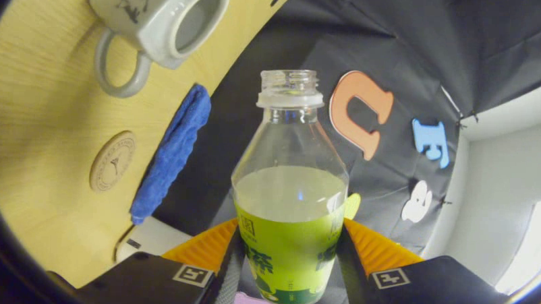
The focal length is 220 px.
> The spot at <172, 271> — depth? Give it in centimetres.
Estimated at 7.2 centimetres.
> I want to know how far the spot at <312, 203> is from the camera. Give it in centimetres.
Its depth is about 9.6 centimetres.
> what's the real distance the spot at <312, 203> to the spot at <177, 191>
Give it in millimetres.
It comes to 575 millimetres.
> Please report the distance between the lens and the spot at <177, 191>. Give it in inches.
It's roughly 23.1 inches from the lens.
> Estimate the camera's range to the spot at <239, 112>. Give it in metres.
Roughly 0.650 metres.
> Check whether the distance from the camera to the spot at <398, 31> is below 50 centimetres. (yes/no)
No
